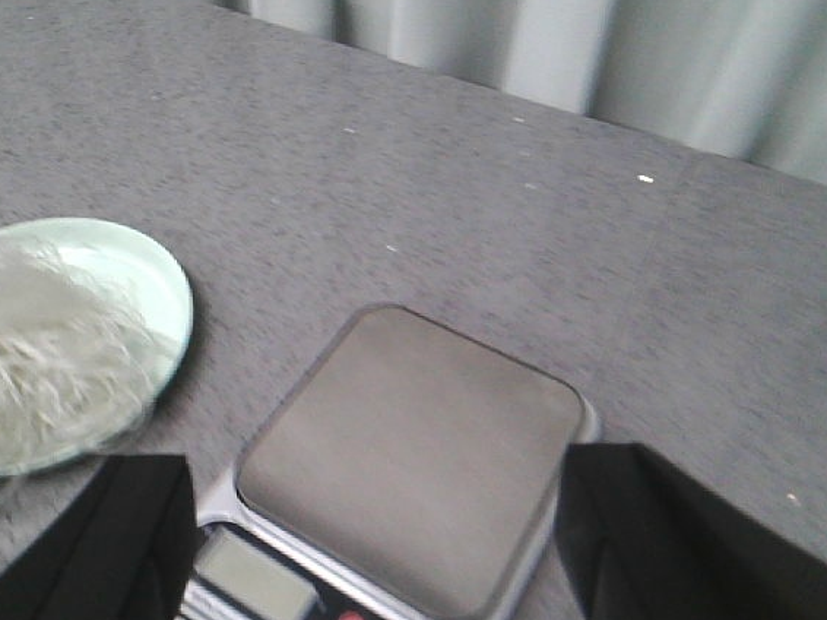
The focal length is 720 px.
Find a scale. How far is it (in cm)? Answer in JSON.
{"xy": [379, 527], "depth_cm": 32.5}
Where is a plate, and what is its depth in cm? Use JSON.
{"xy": [116, 253], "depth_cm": 46.4}
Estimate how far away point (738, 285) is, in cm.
46.0
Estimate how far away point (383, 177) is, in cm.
52.5
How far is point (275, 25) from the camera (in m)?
0.651
